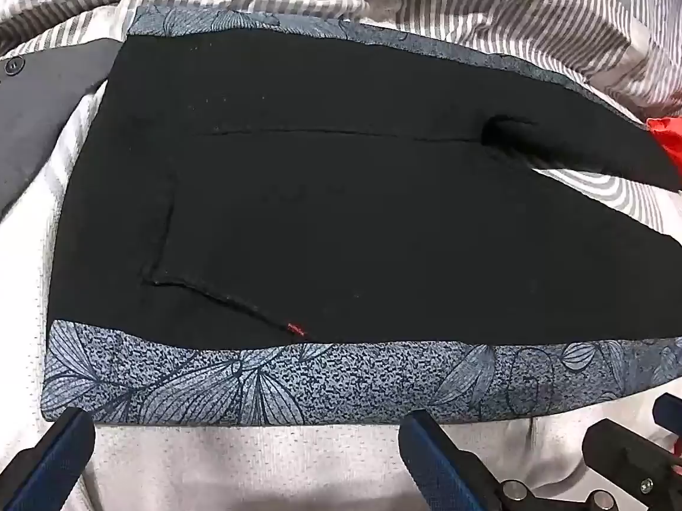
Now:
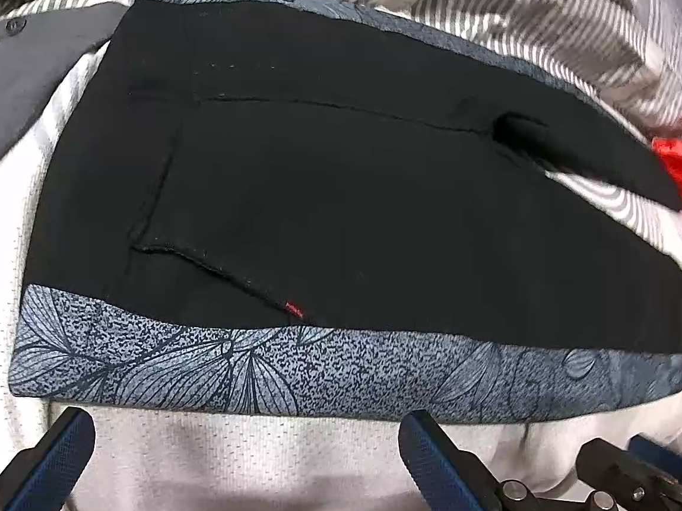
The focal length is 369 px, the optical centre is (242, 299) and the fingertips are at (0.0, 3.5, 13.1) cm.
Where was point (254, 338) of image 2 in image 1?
[260, 357]
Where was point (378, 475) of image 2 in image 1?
[386, 476]
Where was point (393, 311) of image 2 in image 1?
[387, 323]
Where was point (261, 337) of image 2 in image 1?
[267, 356]
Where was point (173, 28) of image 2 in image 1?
[166, 64]
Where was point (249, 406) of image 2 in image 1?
[259, 418]
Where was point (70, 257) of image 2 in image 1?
[89, 293]
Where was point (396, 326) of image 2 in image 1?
[392, 338]
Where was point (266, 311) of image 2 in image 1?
[271, 332]
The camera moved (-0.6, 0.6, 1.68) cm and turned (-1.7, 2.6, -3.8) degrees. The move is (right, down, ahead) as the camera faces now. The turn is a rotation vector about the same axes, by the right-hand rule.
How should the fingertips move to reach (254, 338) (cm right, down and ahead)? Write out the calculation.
Match in image 1: (260, 357)
Lens distortion: small
With the camera's turn undone = (260, 357) rotated by (1.7, -2.6, 3.8) degrees = (240, 346)
Disparity in x = 240 - 254 = -14 px
Pixels from centre = 240 - 242 = -2 px
Depth = (focal length × move right - pixels from centre × move ahead) / disparity = (369 × (-0.6) - (-2) × 1.68) / (-14) = (-221.4 - (-3.36)) / (-14) = -218.04 / (-14) = 15.6 cm
Right of the camera = (x - centre x) × depth / focal length = (254 - 242) × 15.6 / 369 = 0.5 cm
Down from the camera = (y - centre y) × depth / focal length = (338 - 299) × 15.6 / 369 = 1.6 cm
Offset = (right, down, depth) - fingertips = (0.5, 1.6, 15.6) - (0.0, 3.5, 13.1) = (0.5, -1.9, 2.5) cm
Between the fingers? no
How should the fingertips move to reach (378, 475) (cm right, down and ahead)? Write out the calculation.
Match in image 1: (386, 476)
Lens distortion: significant, but it mostly cancels in the depth
With the camera's turn undone = (386, 476) rotated by (1.7, -2.6, 3.8) degrees = (354, 468)
Disparity in x = 354 - 378 = -24 px
Pixels from centre = 354 - 242 = 112 px
Depth = (focal length × move right - pixels from centre × move ahead) / disparity = (369 × (-0.6) - 112 × 1.68) / (-24) = (-221.4 - 188.16) / (-24) = -409.56 / (-24) = 17.1 cm
Right of the camera ≈ 7.2 cm
Down from the camera ≈ 9.4 cm
Offset = (right, down, depth) - fingertips = (7.2, 9.4, 17.1) - (0.0, 3.5, 13.1) = (7.2, 5.9, 4.0) cm
Between the fingers? no
